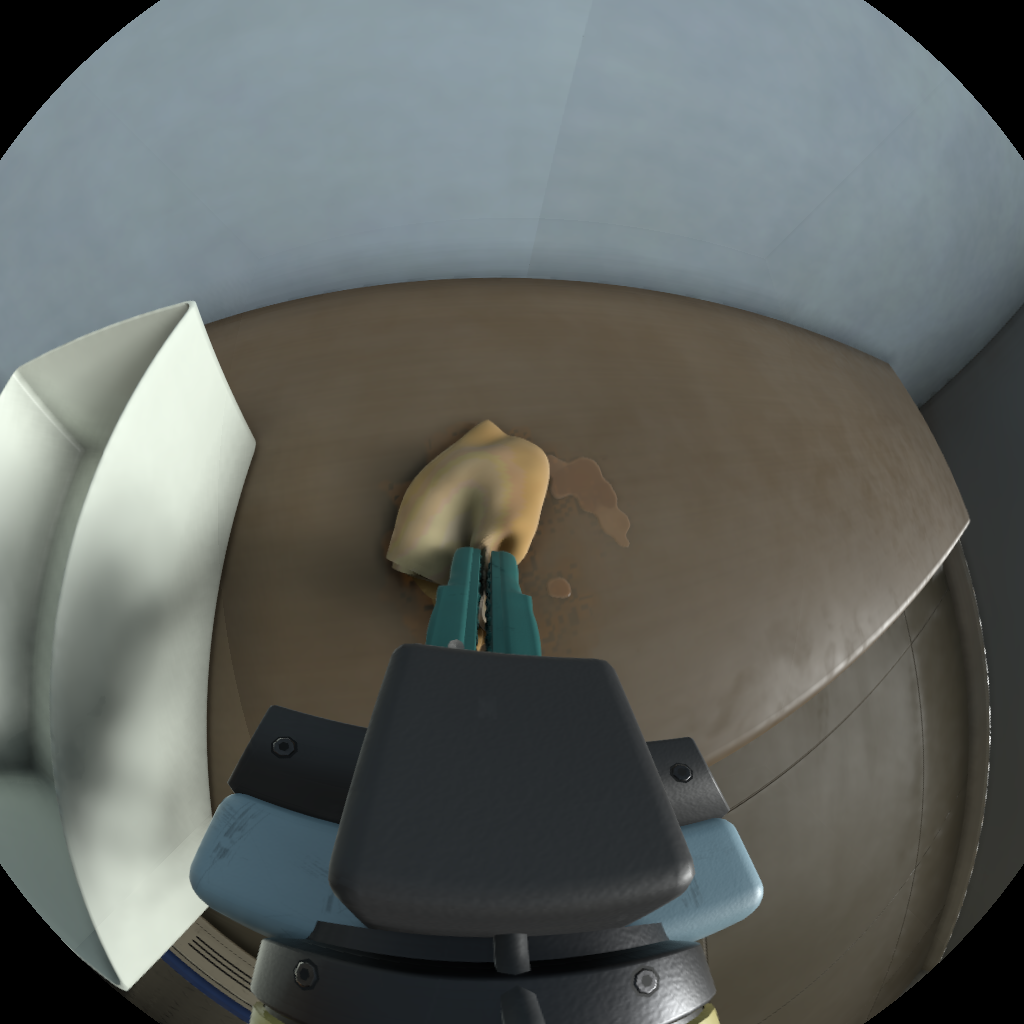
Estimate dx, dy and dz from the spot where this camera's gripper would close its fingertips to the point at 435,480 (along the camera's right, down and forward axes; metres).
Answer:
(-0.023, -0.039, 0.006)

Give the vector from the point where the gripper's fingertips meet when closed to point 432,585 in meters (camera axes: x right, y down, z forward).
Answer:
(-0.024, 0.009, 0.000)

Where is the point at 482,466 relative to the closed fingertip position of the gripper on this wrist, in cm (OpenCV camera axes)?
(-0.1, -4.6, 0.7)

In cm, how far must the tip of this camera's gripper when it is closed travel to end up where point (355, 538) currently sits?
6.5

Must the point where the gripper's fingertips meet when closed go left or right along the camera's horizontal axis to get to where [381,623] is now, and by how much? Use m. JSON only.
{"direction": "left", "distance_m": 0.046}

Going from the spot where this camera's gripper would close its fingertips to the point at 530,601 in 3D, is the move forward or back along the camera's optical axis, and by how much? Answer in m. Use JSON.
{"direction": "back", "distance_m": 0.041}

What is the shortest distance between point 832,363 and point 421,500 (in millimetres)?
558

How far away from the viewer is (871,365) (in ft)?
1.365

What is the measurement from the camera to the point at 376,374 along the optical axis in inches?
8.49

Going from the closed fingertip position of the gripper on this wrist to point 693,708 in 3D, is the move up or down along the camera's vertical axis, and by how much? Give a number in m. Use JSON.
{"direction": "down", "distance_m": 0.076}

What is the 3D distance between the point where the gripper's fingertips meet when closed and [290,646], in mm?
100

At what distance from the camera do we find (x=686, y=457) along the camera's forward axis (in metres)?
0.224

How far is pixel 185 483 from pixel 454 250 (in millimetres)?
255

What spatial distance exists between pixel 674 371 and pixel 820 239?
0.299m

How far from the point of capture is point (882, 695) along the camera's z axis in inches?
18.05

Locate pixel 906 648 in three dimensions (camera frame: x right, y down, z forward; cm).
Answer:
(98.8, 34.2, 51.3)

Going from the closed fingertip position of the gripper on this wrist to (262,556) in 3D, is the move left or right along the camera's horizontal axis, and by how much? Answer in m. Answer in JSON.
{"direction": "left", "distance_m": 0.113}

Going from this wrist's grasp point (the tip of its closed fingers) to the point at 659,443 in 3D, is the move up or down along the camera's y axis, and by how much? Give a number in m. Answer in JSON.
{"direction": "up", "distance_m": 0.068}

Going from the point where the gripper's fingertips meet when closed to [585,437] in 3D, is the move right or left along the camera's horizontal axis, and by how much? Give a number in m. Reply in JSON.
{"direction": "right", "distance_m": 0.056}

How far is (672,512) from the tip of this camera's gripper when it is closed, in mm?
115
